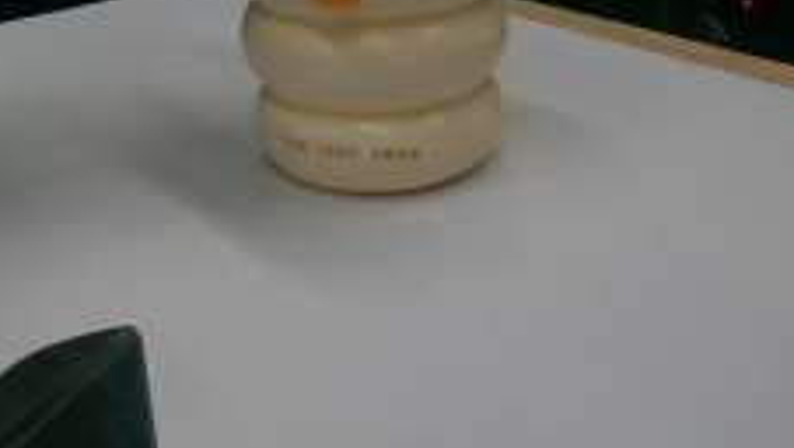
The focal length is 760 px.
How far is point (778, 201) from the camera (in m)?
0.292
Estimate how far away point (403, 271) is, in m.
0.254
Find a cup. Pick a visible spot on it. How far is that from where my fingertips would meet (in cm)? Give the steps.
Where the fingertips would meet: pixel (517, 380), depth ≈ 11.2 cm
Cup: pixel (379, 64), depth ≈ 25.8 cm
Forward = object depth - fingertip depth = 25.8 - 11.2 = 14.6 cm
Right of the fingertips ≈ -3.5 cm
Down from the fingertips ≈ -9.9 cm
Straight-line distance = sqrt(forward^2 + right^2 + down^2) = sqrt(14.6^2 + (-3.5)^2 + (-9.9)^2) = 18.0 cm
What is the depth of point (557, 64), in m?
0.415
